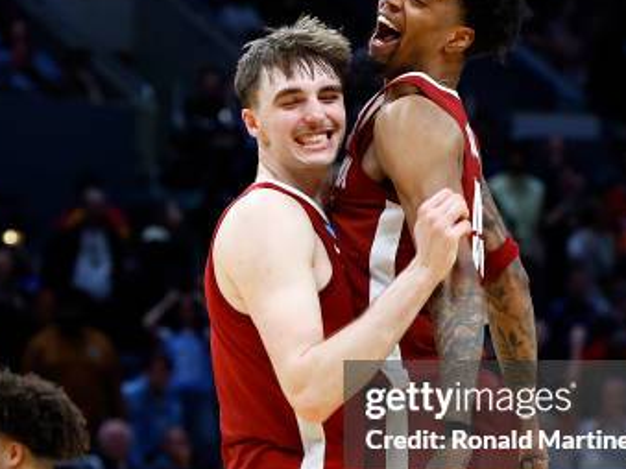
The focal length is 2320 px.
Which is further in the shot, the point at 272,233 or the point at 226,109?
the point at 226,109

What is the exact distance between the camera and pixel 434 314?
228 inches

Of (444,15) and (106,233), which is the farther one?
(106,233)

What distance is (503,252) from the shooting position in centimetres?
609

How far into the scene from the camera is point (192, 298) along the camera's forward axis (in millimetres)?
16631

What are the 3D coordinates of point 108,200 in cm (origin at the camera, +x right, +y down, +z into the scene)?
(-165, -27, 1860)

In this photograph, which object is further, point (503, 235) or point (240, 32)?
point (240, 32)

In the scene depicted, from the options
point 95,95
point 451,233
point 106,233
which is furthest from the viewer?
point 95,95

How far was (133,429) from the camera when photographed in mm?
15903

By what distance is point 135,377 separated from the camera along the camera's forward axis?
653 inches

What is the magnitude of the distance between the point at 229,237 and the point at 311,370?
0.45 meters

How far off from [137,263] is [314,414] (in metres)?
11.6

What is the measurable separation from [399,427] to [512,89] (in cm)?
1826

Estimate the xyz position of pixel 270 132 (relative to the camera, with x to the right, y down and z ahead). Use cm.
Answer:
(-11, -26, 591)

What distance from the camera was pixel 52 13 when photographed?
901 inches

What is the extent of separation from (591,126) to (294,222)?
1739 cm

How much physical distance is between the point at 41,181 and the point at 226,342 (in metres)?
14.4

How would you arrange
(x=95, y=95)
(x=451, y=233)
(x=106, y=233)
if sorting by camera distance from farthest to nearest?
(x=95, y=95)
(x=106, y=233)
(x=451, y=233)

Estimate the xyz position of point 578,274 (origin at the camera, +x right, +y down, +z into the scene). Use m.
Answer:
(2.06, 0.31, 18.07)

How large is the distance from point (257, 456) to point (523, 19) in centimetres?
137

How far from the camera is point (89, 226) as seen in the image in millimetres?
16964

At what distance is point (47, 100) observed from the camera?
66.0 feet

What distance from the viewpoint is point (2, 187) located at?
1952cm
